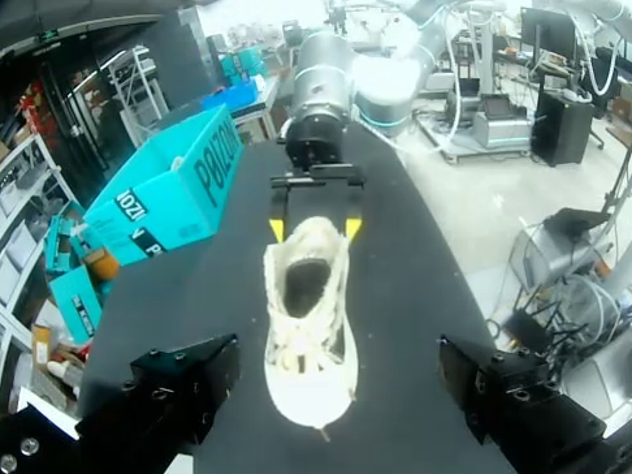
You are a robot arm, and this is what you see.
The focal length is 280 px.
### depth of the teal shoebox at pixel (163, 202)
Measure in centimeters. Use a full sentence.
The estimated depth of the teal shoebox at pixel (163, 202) from the camera is 41.5 centimeters.

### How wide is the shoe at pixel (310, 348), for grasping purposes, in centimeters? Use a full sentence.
The span of the shoe at pixel (310, 348) from edge to edge is 7.4 centimeters.

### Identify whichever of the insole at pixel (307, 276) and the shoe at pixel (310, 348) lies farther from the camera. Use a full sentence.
For the insole at pixel (307, 276) versus the shoe at pixel (310, 348), the deeper object is the insole.

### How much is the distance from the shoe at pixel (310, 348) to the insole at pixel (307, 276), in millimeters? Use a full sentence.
In the real scene, the shoe at pixel (310, 348) and the insole at pixel (307, 276) are separated by 80 millimeters, point to point.

